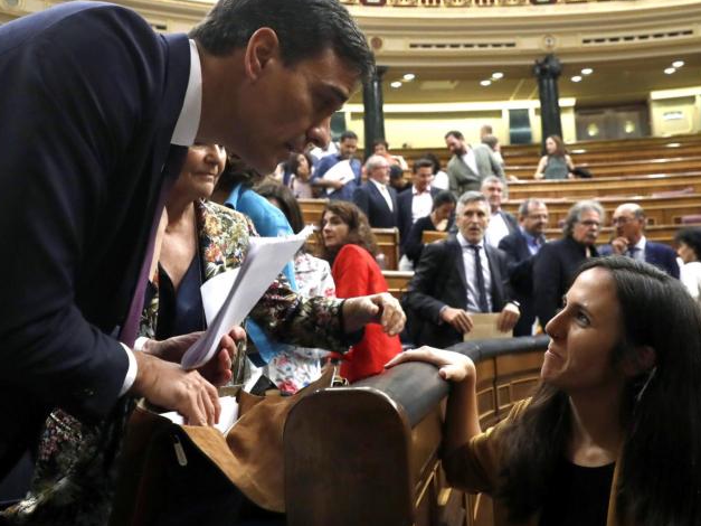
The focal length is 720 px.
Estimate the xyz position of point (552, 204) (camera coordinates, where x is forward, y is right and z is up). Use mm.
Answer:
(7244, 2075, 602)

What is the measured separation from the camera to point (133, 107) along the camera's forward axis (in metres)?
0.78

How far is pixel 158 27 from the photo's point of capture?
10.0 meters

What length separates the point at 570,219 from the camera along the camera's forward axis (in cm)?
358

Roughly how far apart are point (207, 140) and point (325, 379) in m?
0.36

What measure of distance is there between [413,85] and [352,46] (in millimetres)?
12836

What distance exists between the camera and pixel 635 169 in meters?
9.32

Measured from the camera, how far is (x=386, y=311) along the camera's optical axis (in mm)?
1334

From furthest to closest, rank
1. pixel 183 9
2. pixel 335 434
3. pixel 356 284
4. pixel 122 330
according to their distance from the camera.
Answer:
pixel 183 9
pixel 356 284
pixel 122 330
pixel 335 434

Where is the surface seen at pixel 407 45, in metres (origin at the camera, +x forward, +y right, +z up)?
(11.33, 0.90, 3.42)

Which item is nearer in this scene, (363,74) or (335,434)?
(335,434)

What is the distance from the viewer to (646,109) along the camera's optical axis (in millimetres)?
14186

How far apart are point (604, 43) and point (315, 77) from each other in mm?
11637

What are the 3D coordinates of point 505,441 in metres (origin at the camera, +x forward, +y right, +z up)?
(1.21, 0.27, -0.31)

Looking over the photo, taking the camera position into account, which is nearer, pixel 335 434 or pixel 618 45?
pixel 335 434

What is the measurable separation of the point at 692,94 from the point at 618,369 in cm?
1460

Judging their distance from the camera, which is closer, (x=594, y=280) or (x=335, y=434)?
(x=335, y=434)

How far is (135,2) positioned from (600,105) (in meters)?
9.12

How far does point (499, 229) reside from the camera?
4.57 metres

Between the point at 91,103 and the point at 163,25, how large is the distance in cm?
1019

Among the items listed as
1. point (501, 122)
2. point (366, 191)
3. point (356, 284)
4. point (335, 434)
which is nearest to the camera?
point (335, 434)

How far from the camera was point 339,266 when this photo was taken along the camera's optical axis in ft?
8.77

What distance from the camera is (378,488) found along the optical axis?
68cm
